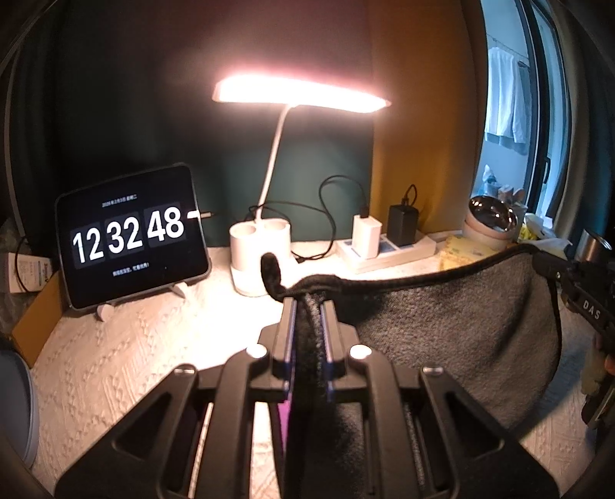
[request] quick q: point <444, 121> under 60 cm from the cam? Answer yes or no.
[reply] Yes.
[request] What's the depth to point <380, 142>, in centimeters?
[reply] 37.0 cm.
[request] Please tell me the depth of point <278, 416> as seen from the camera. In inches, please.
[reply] 6.5 in.
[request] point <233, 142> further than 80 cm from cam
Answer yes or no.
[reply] No.
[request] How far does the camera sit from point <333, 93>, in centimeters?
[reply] 17.0 cm.
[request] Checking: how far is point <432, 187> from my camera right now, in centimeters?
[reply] 40.6 cm.
